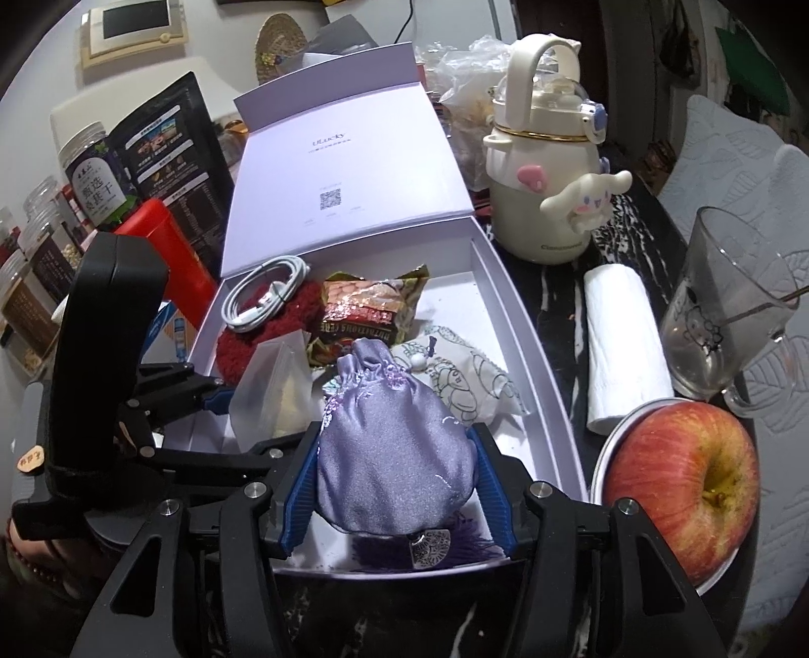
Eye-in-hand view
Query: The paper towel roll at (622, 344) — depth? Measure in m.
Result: The paper towel roll at (622, 344) sits about 0.156 m away.
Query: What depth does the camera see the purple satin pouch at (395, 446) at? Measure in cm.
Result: Looks like 9.5 cm.
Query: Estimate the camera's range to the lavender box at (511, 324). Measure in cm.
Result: About 17.3 cm from the camera.
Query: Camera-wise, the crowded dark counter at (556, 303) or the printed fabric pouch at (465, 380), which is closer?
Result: Closer: the printed fabric pouch
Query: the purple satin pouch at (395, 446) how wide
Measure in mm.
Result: Roughly 52 mm.
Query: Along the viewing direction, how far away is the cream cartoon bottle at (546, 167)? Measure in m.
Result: I'd say 0.169 m.
